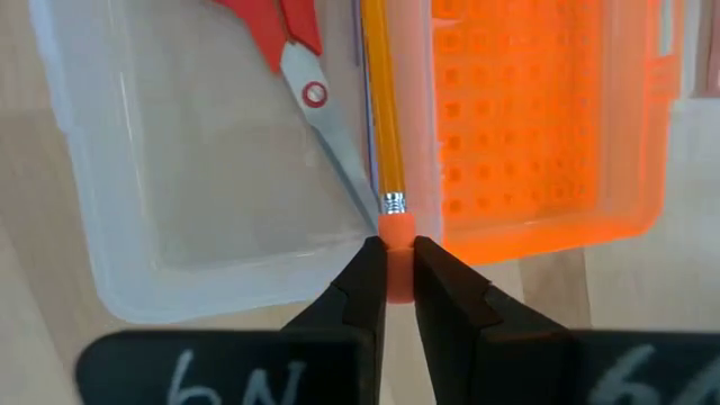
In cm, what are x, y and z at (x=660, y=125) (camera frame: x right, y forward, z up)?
(17.0, 20.2, 4.4)

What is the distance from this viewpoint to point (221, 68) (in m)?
0.161

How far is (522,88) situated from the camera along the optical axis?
20.1cm

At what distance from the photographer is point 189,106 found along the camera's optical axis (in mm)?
159

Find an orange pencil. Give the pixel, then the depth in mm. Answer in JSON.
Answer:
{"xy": [383, 101], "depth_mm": 103}

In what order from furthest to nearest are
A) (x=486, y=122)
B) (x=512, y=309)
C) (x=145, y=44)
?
(x=486, y=122) > (x=145, y=44) > (x=512, y=309)

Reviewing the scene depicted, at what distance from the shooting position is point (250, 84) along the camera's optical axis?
164 millimetres

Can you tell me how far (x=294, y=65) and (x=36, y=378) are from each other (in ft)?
0.579

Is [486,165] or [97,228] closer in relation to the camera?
[97,228]

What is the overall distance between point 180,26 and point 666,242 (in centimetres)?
31.6

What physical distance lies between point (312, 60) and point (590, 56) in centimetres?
16.2

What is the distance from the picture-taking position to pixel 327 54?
171 mm

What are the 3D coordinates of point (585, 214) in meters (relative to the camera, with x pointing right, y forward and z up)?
(0.135, 0.216, -0.007)

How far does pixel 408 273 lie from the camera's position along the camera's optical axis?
0.100 meters

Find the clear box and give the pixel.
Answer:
(169, 225)

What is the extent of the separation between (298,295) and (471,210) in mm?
102

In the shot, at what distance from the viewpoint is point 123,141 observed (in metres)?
0.155

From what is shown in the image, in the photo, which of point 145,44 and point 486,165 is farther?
point 486,165

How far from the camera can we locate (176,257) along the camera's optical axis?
164 millimetres
